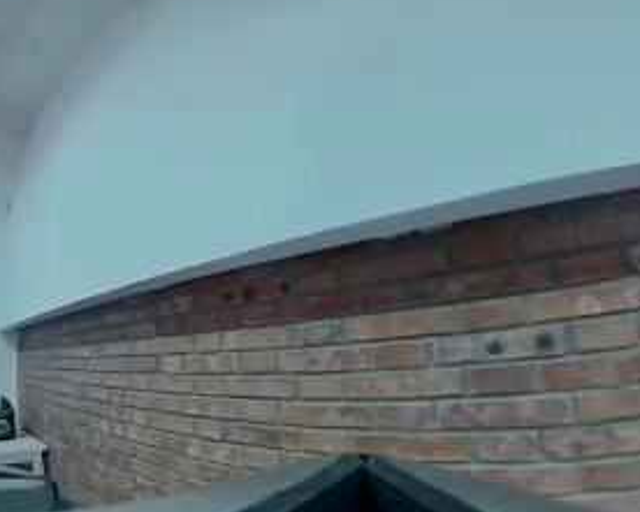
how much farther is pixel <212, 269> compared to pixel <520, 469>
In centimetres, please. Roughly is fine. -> 38 cm
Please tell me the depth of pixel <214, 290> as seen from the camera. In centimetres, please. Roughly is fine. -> 94 cm
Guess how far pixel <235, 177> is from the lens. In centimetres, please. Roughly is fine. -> 77 cm
